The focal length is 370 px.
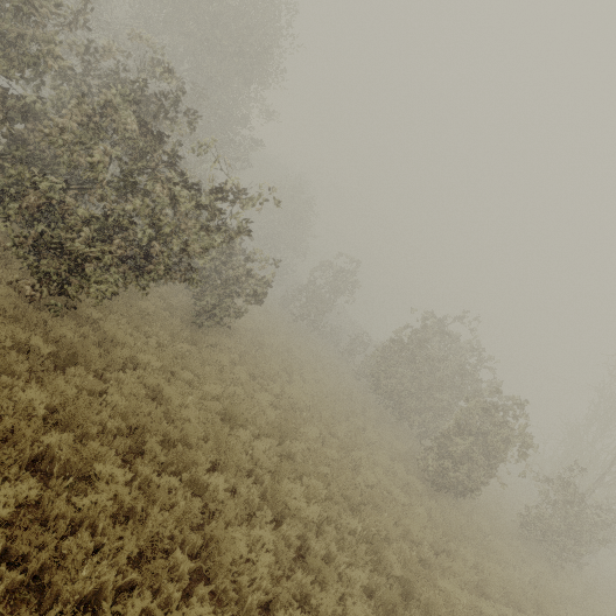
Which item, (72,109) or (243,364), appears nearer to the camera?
(72,109)

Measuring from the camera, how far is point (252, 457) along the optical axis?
8.59 metres

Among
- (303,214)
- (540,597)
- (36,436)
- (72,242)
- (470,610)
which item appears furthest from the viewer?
(303,214)

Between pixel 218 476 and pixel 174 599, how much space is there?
275 centimetres

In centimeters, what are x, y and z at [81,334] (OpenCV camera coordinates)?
(-539, 62, 855)

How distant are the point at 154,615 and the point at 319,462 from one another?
684cm

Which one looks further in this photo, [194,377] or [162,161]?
[194,377]

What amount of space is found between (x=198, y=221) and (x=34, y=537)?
666 centimetres

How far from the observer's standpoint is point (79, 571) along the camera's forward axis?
3893 millimetres

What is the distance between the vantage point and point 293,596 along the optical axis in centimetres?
582

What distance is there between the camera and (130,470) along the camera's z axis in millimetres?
6166

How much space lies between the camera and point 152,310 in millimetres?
12210

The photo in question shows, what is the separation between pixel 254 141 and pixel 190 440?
2209cm

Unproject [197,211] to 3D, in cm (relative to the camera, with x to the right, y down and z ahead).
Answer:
(-268, -232, 884)

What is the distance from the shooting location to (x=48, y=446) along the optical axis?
535 cm

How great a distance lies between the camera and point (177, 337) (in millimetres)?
11609

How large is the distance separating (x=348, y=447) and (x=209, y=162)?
2011cm

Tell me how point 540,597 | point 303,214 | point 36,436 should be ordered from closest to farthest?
point 36,436 < point 540,597 < point 303,214

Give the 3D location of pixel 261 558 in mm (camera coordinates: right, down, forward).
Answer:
(-696, 3694, 5494)

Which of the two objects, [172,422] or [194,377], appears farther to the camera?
[194,377]

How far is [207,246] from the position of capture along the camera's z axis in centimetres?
798

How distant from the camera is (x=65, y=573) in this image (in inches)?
150

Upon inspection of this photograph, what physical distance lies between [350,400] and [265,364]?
7.09 m
